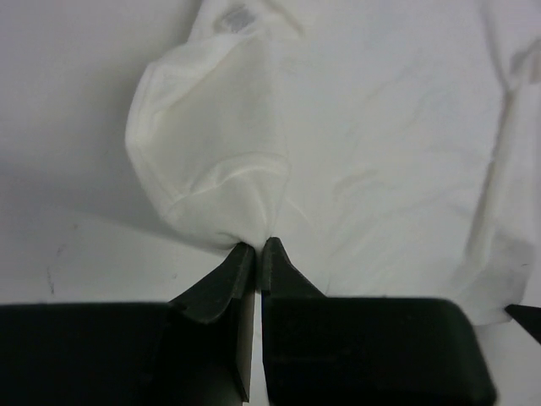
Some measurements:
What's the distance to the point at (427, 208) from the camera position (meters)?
0.387 m

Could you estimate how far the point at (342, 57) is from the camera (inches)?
13.1 in

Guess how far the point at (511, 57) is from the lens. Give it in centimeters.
41.8 cm

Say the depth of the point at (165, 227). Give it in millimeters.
286 mm

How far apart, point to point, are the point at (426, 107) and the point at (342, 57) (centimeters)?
12.0 cm

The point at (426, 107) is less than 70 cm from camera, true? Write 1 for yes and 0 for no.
1

